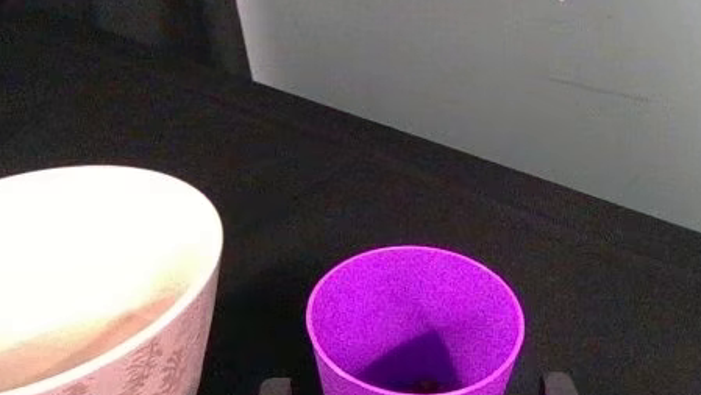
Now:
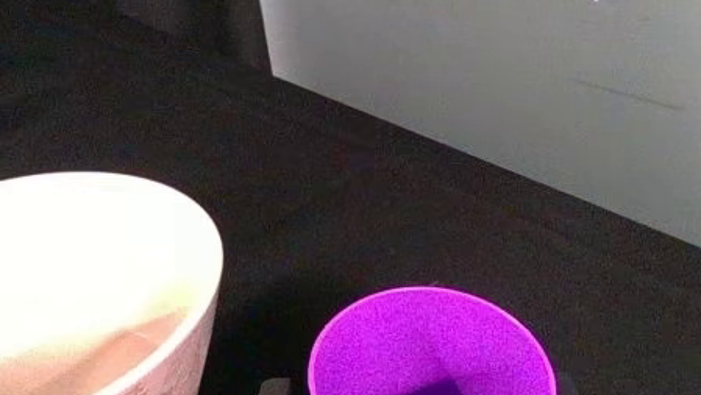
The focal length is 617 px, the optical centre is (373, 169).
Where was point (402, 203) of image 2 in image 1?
[384, 192]
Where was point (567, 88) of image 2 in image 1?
[539, 85]
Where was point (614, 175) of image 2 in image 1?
[587, 167]
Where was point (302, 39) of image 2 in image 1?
[281, 49]
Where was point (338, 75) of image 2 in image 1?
[317, 83]
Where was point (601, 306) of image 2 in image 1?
[573, 275]
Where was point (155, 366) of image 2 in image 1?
[168, 322]
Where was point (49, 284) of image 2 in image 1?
[57, 273]
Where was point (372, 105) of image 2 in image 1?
[352, 110]
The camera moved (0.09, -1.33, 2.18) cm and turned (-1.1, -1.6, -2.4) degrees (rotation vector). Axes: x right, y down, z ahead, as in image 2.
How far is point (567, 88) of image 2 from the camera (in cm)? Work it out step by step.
Match in image 1: (539, 85)
Lens distortion: small
With the camera's turn undone = (539, 85) rotated by (1.1, 1.6, 2.4) degrees = (562, 80)
Shift in y = 80 - 88 = -8 px, too small to triangulate
Depth ≈ 68.1 cm
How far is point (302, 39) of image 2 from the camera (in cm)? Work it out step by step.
Match in image 1: (281, 49)
Lens distortion: small
With the camera's turn undone = (281, 49) rotated by (1.1, 1.6, 2.4) degrees = (304, 34)
Shift in y = 34 - 39 = -5 px, too small to triangulate
Depth ≈ 94.3 cm
